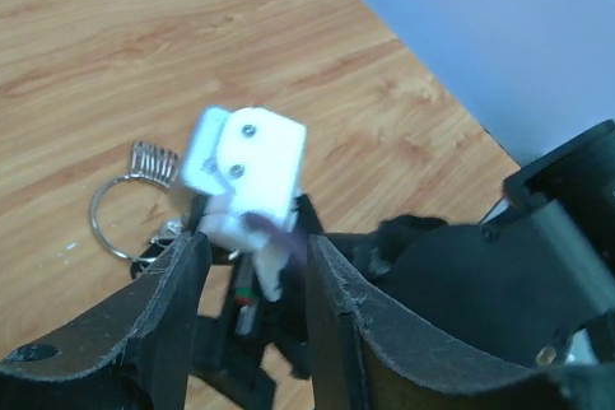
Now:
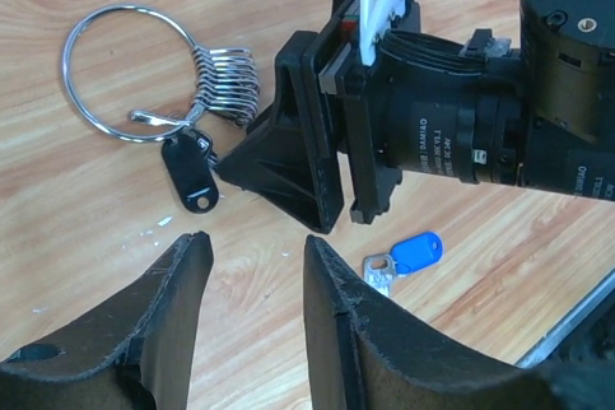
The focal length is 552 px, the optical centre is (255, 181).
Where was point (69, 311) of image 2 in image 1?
[3, 314]
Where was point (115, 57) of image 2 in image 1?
[19, 144]
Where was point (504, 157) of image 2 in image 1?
moved
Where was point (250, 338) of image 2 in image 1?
hidden
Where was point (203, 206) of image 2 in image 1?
[98, 232]
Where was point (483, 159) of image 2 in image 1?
moved
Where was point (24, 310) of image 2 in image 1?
out of view
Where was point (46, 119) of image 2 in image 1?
out of view
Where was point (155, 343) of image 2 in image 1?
on the gripper
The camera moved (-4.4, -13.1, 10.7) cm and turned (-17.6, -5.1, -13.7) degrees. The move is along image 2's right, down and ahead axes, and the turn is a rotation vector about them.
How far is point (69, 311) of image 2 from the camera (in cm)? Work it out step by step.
Same point in image 1: (3, 314)
Lens distortion: small
With the camera's turn undone = (3, 314) rotated by (17.6, 5.1, 13.7) degrees = (59, 87)
Parallax in y = 87 - 311 = -224 px
Pixels from centre = 87 - 181 = -94 px
Depth = (focal length · move down - pixels from centre · move ahead) / parallax = (552 · (-13.1) - (-94) · 10.7) / (-224) = (-7231.2 - (-1005.8)) / (-224) = -6225.4 / (-224) = 27.8 cm
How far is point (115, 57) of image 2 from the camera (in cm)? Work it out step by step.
Same point in image 1: (19, 144)
Lens distortion: small
With the camera's turn undone = (19, 144) rotated by (17.6, 5.1, 13.7) degrees = (95, -84)
Parallax in y = -84 - 57 = -141 px
Pixels from centre = -84 - 181 = -265 px
Depth = (focal length · move down - pixels from centre · move ahead) / parallax = (552 · (-13.1) - (-265) · 10.7) / (-141) = (-7231.2 - (-2835.5)) / (-141) = -4395.7 / (-141) = 31.2 cm
